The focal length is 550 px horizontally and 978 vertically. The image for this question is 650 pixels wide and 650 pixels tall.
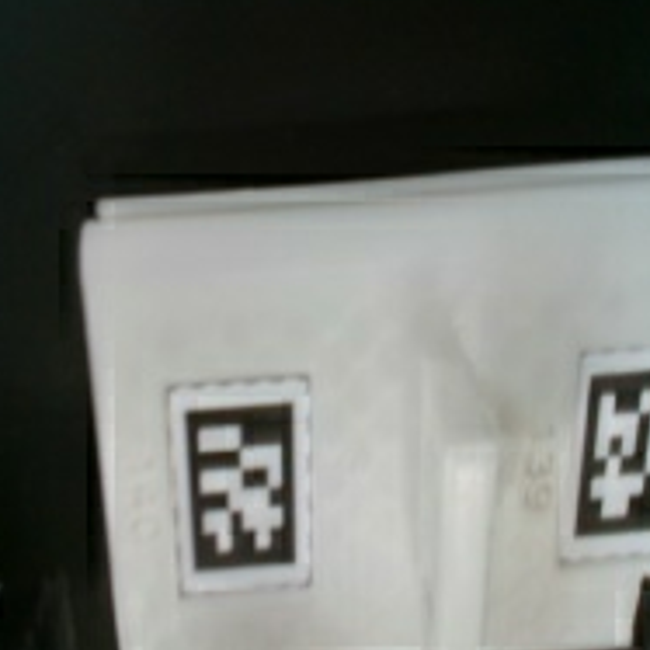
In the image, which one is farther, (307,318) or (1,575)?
(1,575)

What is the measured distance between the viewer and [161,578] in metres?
0.106

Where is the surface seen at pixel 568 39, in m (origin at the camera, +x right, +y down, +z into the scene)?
(0.044, -0.029, 0.100)

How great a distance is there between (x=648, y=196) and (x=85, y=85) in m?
0.099

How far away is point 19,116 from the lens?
0.326 ft

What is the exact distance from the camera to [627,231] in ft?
0.313

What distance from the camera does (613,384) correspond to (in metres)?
0.101

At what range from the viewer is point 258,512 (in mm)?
104

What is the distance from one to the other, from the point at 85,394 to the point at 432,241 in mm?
71

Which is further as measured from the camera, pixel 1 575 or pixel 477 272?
pixel 1 575

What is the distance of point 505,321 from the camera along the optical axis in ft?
0.321

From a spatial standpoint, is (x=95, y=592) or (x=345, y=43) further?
(x=95, y=592)

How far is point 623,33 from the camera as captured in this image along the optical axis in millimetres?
100

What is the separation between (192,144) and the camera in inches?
3.99

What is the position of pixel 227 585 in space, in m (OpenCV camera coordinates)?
(-0.019, 0.029, 0.107)

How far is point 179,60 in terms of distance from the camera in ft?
0.323

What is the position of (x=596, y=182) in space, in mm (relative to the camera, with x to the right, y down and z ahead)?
(47, -14, 96)

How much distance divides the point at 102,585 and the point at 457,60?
9.6cm

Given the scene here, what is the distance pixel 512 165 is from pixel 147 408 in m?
0.072

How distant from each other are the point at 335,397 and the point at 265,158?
28 mm

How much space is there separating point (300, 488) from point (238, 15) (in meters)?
0.050
